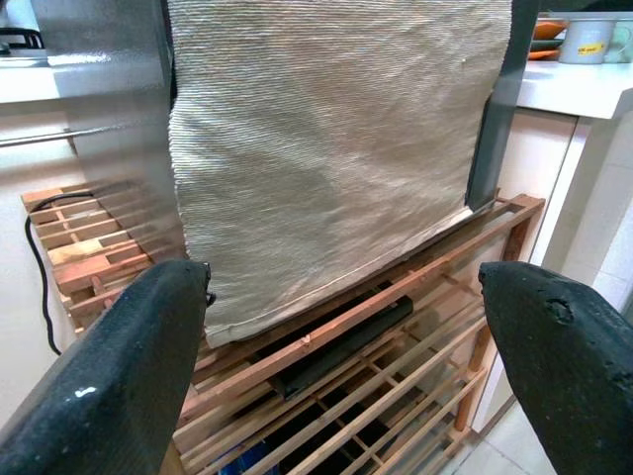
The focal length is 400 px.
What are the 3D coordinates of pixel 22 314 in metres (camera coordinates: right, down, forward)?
(-0.464, 0.127, 0.615)

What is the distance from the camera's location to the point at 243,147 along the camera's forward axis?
0.773 feet

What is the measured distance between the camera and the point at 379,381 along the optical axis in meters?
0.510

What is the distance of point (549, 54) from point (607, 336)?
953 millimetres

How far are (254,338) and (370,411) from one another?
23.5cm

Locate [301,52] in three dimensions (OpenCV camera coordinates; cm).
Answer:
(-0.9, -10.7, 23.3)

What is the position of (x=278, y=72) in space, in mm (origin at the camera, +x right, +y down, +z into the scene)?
(-23, -94, 229)

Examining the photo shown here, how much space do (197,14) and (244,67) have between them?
3.4cm

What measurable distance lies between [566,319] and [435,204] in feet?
1.127

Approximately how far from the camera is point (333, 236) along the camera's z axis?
31.5 cm

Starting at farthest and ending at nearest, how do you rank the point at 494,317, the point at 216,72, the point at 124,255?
the point at 124,255 > the point at 216,72 > the point at 494,317

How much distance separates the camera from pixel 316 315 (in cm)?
34.5

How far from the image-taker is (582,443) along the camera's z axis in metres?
0.067

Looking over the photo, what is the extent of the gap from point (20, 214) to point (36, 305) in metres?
0.150

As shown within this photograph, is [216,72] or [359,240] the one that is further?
[359,240]

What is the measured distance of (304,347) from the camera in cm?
32.3

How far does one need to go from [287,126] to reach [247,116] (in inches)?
1.11

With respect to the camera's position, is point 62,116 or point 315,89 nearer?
point 315,89

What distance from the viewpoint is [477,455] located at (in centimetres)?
84.2

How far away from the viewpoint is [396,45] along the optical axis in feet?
0.907

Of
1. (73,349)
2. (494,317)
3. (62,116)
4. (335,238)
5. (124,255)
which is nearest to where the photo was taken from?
(73,349)

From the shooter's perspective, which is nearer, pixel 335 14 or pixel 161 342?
pixel 161 342

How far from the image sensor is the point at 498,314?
0.092 metres
